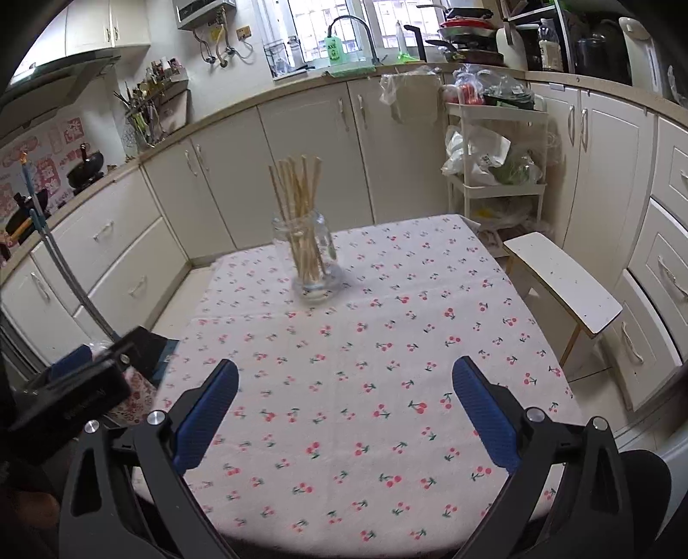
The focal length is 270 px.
what is distance between the white stool seen at (563,280) and the shelf trolley seen at (495,172)
Answer in inches. Reply in plain English.
A string stretched from the white stool seen at (563,280) to the shelf trolley seen at (495,172) would measure 17.9in.
Which is further into the scene, the shelf trolley seen at (495,172) or the spot at (408,359)? Reply in plain English.
Of the shelf trolley seen at (495,172) and the spot at (408,359), the camera is farther from the shelf trolley seen at (495,172).
How far does the camera sit from the jar seen at (312,262) in inches? Reply in plain English.
Seen from the camera, the jar seen at (312,262) lies at a depth of 14.9in.
What's the distance to the white stool seen at (563,280) from the camera position in inches? Reply in plain English.
The white stool seen at (563,280) is at a depth of 20.4in.
Out of the spot at (474,405) and the spot at (452,216), which one is the farther away? Reply in plain English.
Between the spot at (474,405) and the spot at (452,216), the one lying at greater depth is the spot at (452,216).
Tell me if the spot at (301,152) is beyond 20in from the camera.
Yes.
Range to the spot at (334,487) in inches? Reply in plain English.
The range from the camera to the spot at (334,487) is 7.6in.
